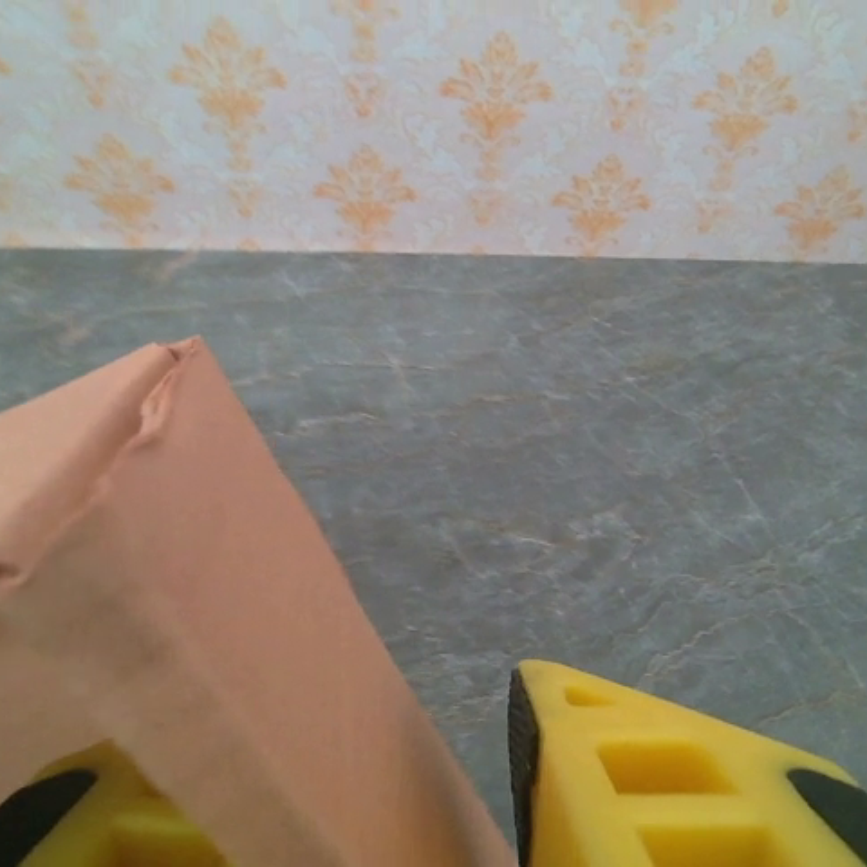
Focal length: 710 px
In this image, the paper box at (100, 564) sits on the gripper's left.
